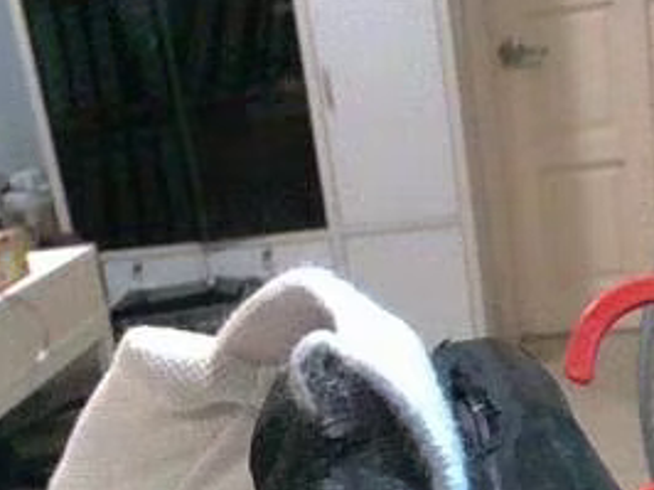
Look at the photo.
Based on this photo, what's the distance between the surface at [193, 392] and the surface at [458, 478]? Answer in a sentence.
Measured in 3D, the distance from the surface at [193, 392] to the surface at [458, 478] is 0.046 m.
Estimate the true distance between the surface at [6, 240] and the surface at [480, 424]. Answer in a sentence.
Between the surface at [6, 240] and the surface at [480, 424], the distance is 1.337 m.
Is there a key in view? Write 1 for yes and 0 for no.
0
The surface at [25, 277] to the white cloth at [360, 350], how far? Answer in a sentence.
A straight line from the surface at [25, 277] to the white cloth at [360, 350] would be 1.337 m long.
